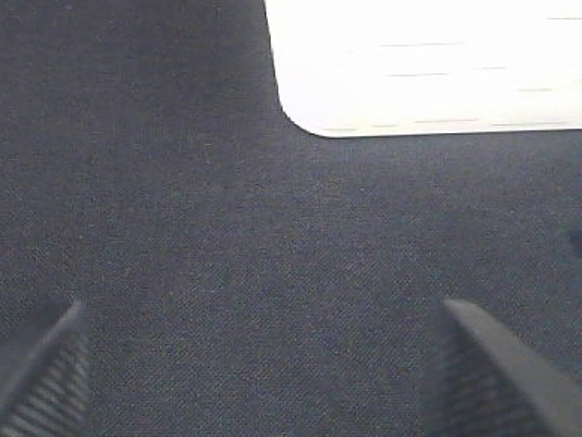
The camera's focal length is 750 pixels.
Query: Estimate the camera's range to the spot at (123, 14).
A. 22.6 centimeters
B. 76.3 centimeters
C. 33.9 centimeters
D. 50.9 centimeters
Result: D
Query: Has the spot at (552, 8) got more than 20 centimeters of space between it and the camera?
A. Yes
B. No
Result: A
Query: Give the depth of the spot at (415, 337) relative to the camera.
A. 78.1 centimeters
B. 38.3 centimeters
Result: B
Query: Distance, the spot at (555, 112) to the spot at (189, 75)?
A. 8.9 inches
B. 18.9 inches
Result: A
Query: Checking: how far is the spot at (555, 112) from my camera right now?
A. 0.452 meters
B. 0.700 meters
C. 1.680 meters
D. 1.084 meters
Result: A
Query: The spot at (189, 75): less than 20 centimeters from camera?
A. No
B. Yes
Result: A
